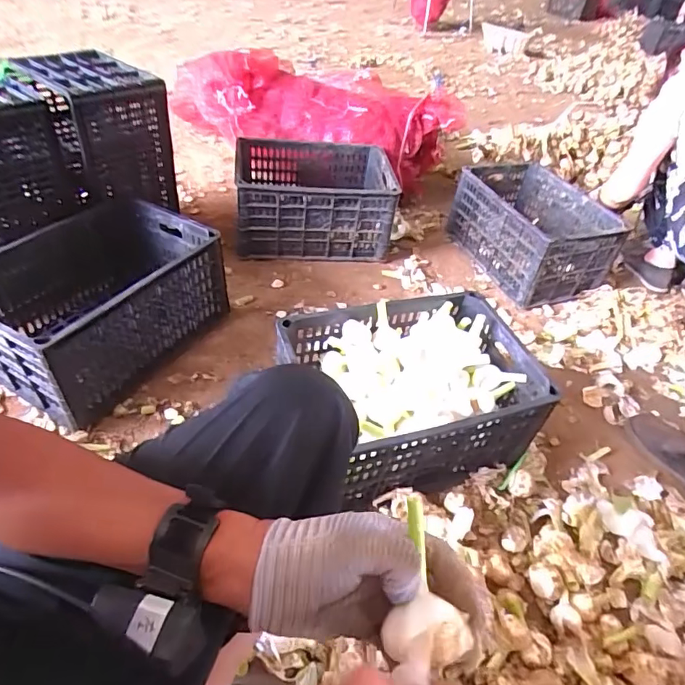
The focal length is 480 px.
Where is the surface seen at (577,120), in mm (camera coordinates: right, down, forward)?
(902, -850, 1842)

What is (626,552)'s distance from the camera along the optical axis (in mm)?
845

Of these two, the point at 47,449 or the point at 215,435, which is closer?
the point at 47,449

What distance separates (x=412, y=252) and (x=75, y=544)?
1.301 metres

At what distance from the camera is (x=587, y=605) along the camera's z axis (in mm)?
767

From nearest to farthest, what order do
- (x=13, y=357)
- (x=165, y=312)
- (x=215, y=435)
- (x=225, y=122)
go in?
(x=215, y=435), (x=13, y=357), (x=165, y=312), (x=225, y=122)

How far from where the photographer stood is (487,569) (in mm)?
792

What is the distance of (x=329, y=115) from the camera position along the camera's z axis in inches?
57.52

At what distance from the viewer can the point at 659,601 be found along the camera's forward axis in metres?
0.798

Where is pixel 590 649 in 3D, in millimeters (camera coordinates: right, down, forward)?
(371, 459, 720)

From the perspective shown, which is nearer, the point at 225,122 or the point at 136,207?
the point at 136,207

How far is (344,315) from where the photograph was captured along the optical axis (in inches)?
37.11

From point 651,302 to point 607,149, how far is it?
819mm

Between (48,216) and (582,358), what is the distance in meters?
1.303

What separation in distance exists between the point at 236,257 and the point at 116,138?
402 mm

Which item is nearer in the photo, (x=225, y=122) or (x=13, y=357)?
(x=13, y=357)

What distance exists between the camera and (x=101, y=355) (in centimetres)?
88.9

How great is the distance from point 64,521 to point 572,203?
5.328ft

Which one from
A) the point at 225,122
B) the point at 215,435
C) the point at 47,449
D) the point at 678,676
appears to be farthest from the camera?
the point at 225,122

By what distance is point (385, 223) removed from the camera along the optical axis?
1.381 metres

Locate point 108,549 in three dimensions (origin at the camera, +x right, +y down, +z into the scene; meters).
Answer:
(-0.159, 0.141, 0.326)

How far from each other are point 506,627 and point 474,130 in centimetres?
201.7

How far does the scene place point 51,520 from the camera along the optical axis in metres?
0.328
